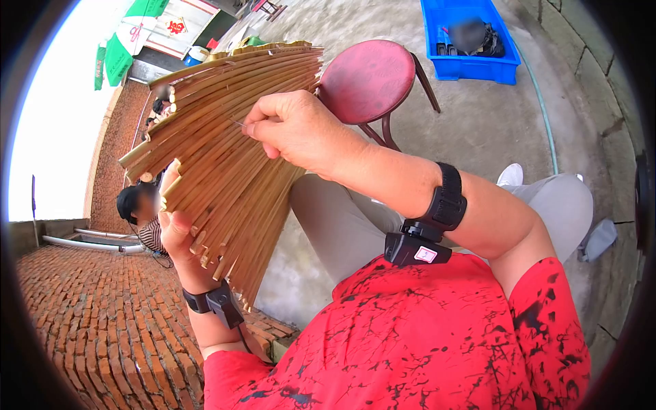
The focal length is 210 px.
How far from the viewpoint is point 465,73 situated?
61.8 cm

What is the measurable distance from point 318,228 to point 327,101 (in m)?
0.329

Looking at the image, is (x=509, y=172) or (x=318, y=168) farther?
(x=509, y=172)

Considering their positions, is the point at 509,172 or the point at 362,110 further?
the point at 509,172

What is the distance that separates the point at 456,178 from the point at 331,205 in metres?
0.348

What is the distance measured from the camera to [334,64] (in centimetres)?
51.2

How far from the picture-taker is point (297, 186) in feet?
1.777

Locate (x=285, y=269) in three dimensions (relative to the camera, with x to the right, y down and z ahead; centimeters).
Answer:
(-25.1, 38.0, 113.2)

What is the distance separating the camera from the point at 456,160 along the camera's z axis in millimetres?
694

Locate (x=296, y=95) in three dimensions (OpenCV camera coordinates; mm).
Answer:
(-28, -90, 160)

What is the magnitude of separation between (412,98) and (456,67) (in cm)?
26.2

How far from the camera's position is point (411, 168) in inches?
6.28

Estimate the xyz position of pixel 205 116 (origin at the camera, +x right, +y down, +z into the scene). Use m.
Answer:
(-0.117, -0.081, 0.162)

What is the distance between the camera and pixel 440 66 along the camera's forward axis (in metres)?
0.652

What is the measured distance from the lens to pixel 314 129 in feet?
0.508

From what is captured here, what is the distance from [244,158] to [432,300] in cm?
29.0

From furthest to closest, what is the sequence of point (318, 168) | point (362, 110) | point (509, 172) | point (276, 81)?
point (509, 172) → point (362, 110) → point (276, 81) → point (318, 168)

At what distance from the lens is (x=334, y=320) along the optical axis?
0.216m

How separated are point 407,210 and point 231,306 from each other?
0.231 meters

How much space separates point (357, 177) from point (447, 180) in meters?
0.080

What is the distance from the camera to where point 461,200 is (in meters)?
0.157

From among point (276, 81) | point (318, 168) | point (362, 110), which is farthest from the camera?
point (362, 110)
